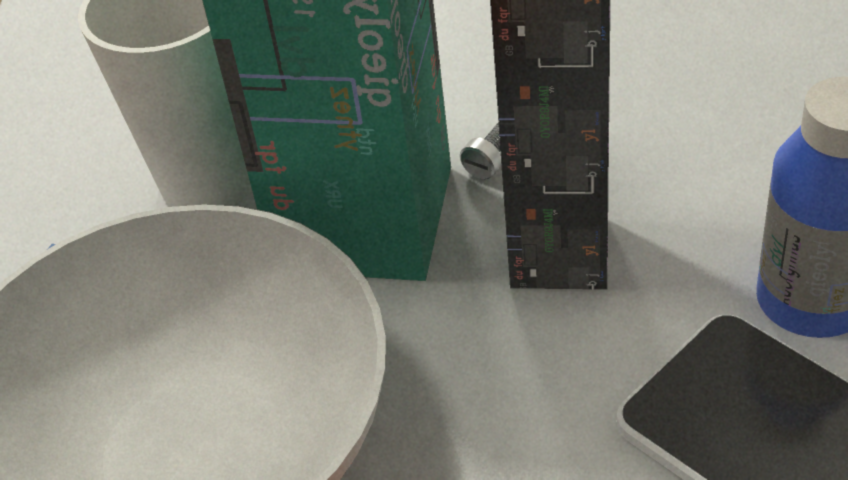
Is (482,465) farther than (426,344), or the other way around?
(426,344)

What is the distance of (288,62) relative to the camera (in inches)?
19.08

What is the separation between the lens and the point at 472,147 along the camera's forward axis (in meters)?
0.593

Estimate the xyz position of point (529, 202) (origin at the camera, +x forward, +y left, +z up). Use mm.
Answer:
(516, -42, 15)

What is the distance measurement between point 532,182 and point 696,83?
6.62 inches

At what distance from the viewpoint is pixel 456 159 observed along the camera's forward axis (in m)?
0.616

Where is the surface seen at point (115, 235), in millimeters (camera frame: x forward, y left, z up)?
(529, 126, 2)

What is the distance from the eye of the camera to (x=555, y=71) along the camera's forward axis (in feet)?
1.532

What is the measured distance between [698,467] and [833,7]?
0.995ft

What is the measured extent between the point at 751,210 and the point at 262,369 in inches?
8.91

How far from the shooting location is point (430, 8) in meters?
0.537

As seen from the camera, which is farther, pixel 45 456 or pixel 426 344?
pixel 426 344

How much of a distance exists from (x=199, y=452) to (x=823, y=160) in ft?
0.856

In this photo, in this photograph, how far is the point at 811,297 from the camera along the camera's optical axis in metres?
0.505

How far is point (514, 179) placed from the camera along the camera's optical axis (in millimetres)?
508

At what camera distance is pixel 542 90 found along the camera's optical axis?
0.474 metres

